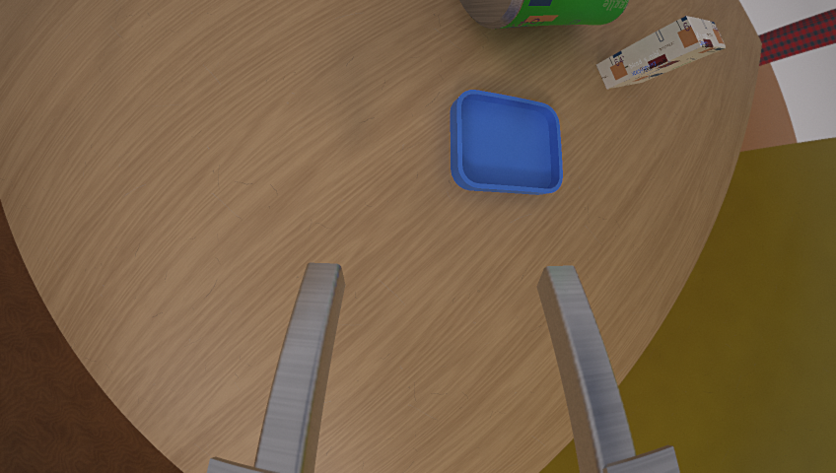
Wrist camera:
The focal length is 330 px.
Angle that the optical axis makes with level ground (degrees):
76 degrees
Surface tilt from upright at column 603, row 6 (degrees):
22 degrees
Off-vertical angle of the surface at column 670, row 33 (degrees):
0 degrees
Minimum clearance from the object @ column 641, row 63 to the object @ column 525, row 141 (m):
0.08 m
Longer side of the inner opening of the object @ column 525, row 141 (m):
0.07 m
